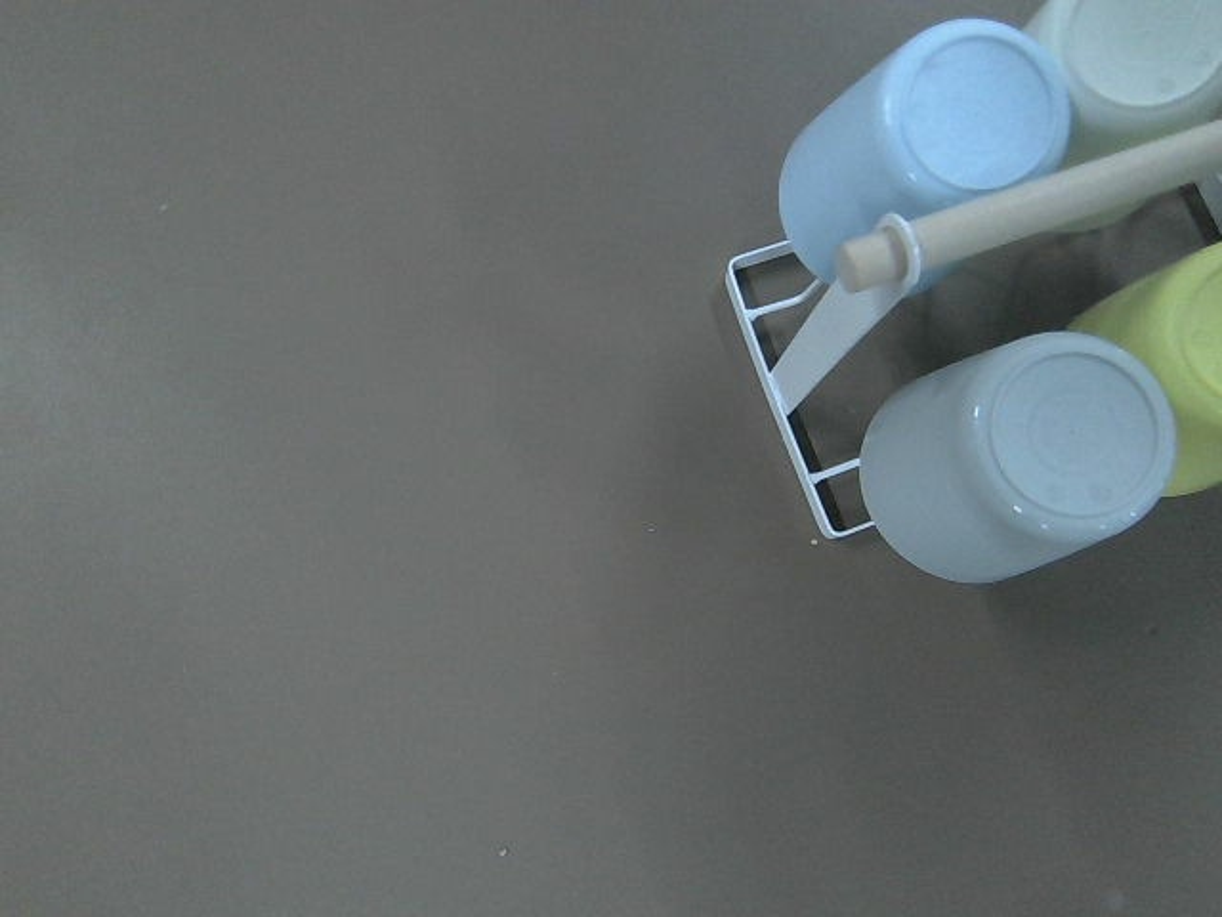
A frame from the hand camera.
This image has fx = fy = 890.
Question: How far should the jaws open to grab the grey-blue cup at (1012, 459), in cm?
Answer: Around 6.2 cm, I'd say.

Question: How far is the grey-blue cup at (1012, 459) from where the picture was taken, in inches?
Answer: I'd estimate 9.3 in.

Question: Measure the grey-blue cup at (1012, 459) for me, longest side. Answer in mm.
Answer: Maybe 92 mm.

